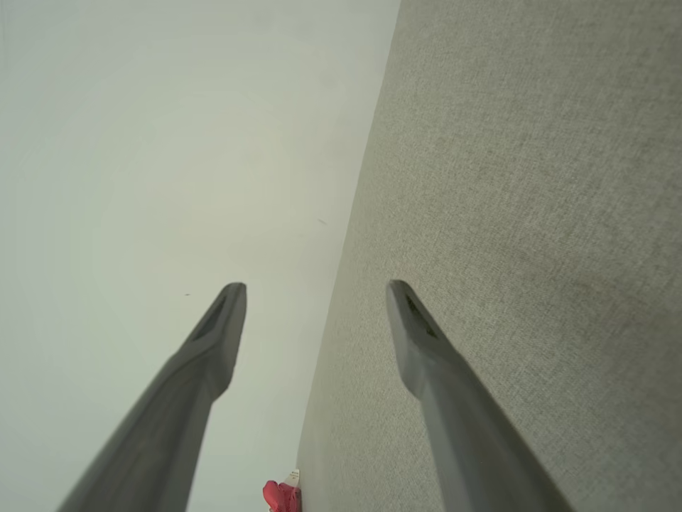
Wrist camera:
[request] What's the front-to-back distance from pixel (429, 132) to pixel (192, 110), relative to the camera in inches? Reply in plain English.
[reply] The difference in camera distance, pixel (192, 110) minus pixel (429, 132), is 11.7 inches.
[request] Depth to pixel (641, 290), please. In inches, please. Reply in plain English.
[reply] By my estimate, pixel (641, 290) is 4.5 inches from the camera.
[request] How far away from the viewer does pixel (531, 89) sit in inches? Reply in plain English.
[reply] The depth of pixel (531, 89) is 6.5 inches.
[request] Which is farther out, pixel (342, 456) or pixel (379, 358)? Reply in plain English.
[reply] Depth comparison of pixel (342, 456) and pixel (379, 358): the farther is pixel (342, 456).
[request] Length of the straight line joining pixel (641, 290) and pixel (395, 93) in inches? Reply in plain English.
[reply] The estimated distance from pixel (395, 93) to pixel (641, 290) is 10.9 inches.
